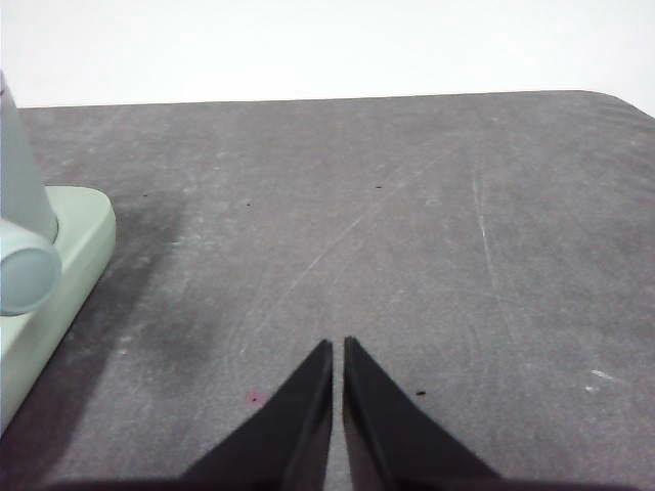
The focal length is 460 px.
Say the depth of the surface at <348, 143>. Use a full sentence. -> The surface at <348, 143> lies at roughly 54.5 cm from the camera.
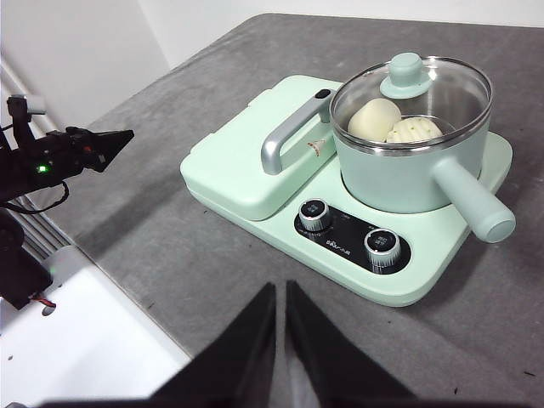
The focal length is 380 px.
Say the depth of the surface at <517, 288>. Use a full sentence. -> The surface at <517, 288> lies at roughly 37.7 cm from the camera.
